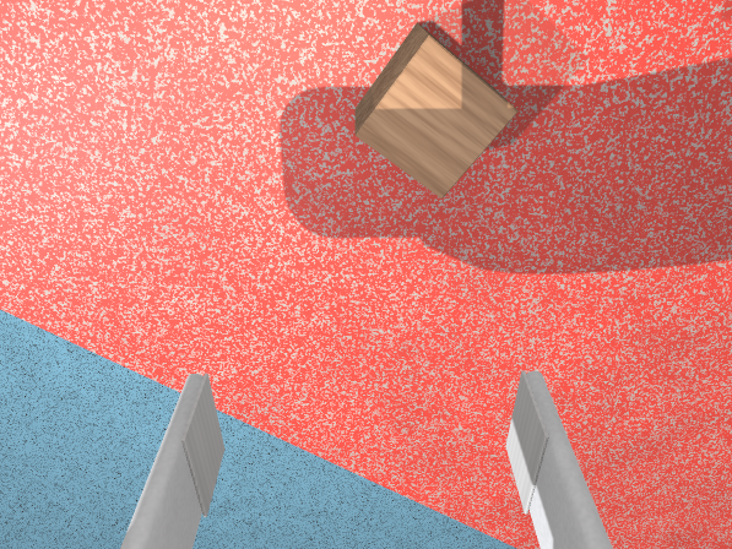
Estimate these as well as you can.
Q: What depth does the camera see the point at 263,523 at?
A. 180.5 cm B. 108.7 cm C. 65.5 cm D. 39.4 cm
A: A
Q: Please tell me the depth of the block at 430,113 as seen from the camera.
A. 11.0 cm B. 48.0 cm C. 23.0 cm
A: C
Q: Say which is more distant from the camera: the point at 31,439 or the point at 536,65.
A. the point at 31,439 B. the point at 536,65
A: A
Q: Tell me the distance from the viewpoint to the point at 521,272.
A. 69.8 cm B. 33.1 cm
A: B
Q: Can you tell me which is farther away, the point at 287,335 or the point at 535,132?
A. the point at 287,335 B. the point at 535,132
A: A
Q: What is the depth value of the point at 648,223?
A. 66.3 cm B. 31.5 cm C. 139.2 cm D. 15.0 cm
A: B
Q: Distance between the block at 430,113 and the point at 521,272 please
A. 4.8 cm B. 14.1 cm C. 8.2 cm
A: B
